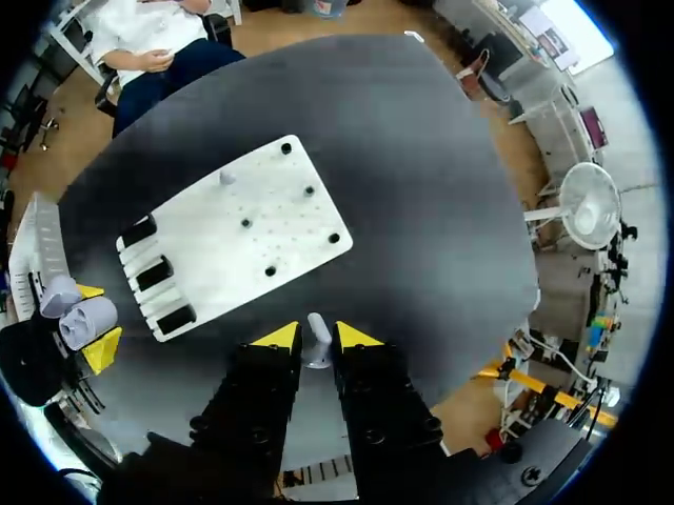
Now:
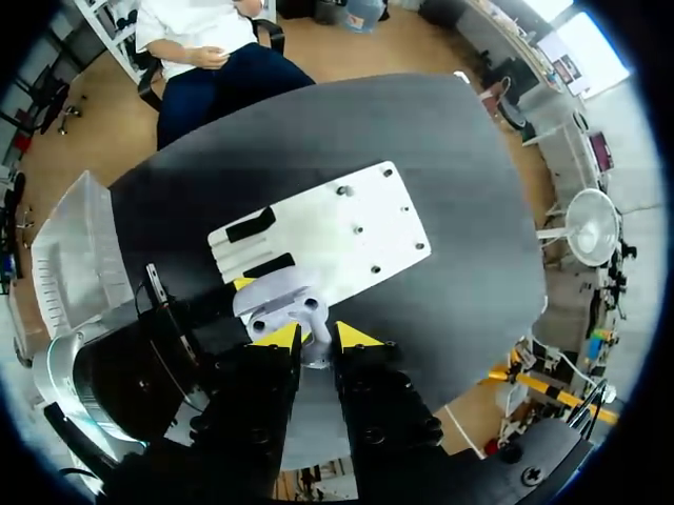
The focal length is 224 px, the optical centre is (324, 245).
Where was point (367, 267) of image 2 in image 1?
[260, 269]
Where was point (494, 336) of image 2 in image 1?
[466, 347]
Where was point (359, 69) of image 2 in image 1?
hidden
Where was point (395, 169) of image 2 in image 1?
[298, 143]
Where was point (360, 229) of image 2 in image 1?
[246, 222]
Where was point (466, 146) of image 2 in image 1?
[413, 107]
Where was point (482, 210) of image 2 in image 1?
[439, 186]
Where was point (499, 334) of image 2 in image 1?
[474, 344]
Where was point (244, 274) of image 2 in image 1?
[138, 278]
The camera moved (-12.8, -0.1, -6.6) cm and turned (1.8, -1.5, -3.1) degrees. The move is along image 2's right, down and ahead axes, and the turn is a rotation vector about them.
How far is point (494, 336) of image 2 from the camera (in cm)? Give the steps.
Same point in image 1: (466, 347)
Lens distortion: too large to triangulate
Depth ≈ 34.5 cm
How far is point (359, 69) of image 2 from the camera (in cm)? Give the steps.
Same point in image 1: hidden, so can't triangulate
Depth ≈ 117.2 cm
